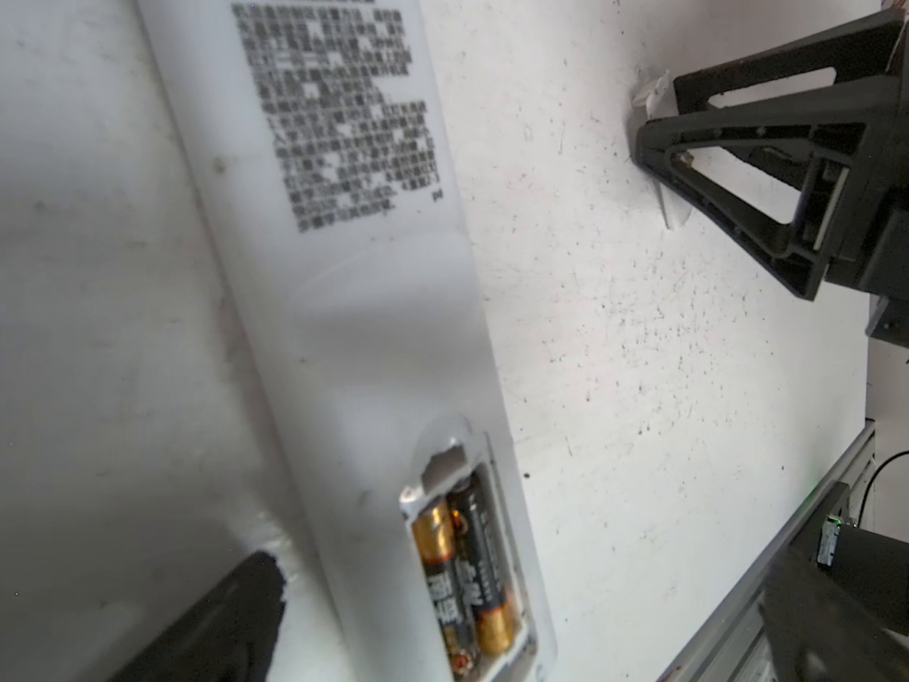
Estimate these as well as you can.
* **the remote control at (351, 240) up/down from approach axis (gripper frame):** Up 5.4 centimeters.
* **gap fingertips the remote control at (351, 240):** 6.6 centimeters.
